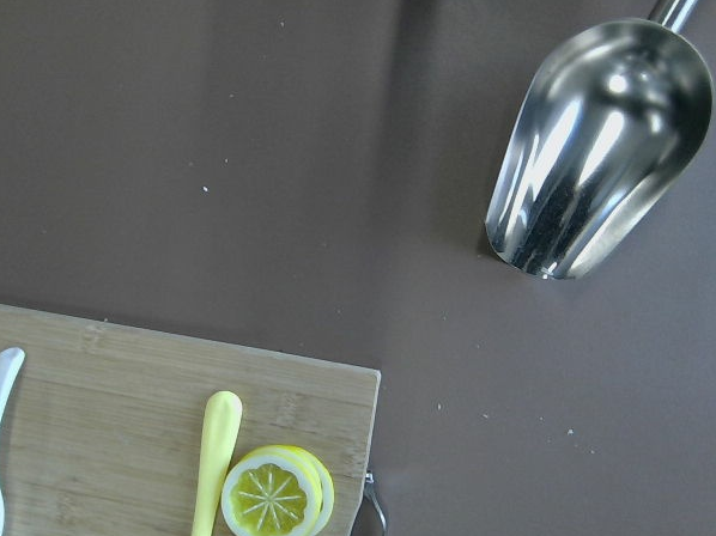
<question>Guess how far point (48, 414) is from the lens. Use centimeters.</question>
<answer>36 centimeters</answer>
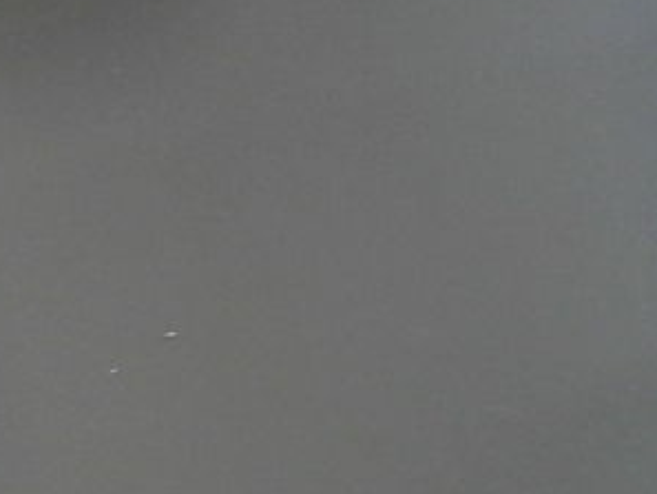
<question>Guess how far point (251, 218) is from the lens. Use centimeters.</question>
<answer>35 centimeters</answer>
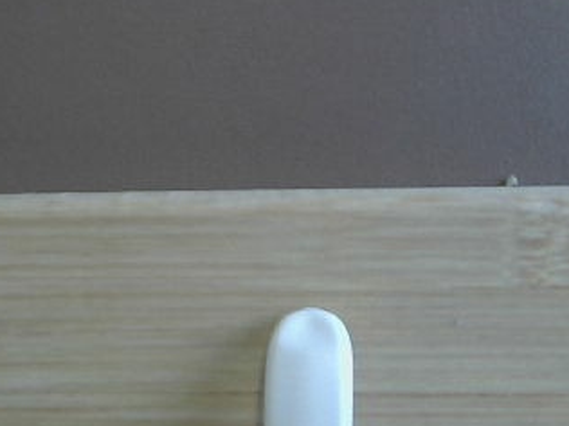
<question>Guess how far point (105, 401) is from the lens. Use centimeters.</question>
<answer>18 centimeters</answer>
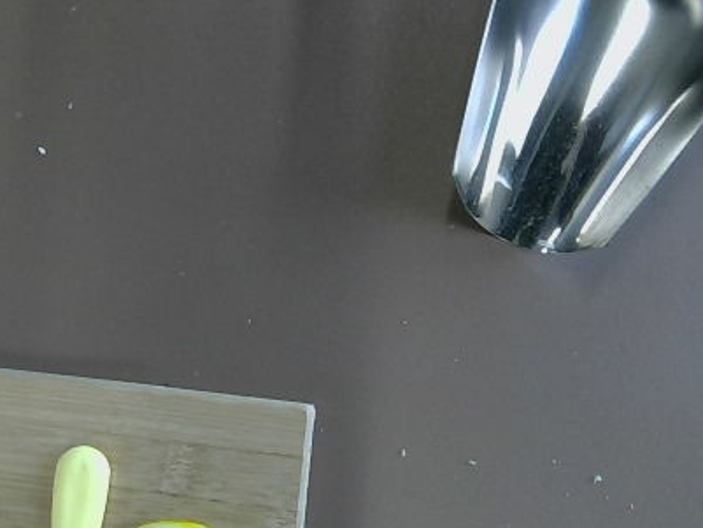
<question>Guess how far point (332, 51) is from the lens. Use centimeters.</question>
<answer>35 centimeters</answer>
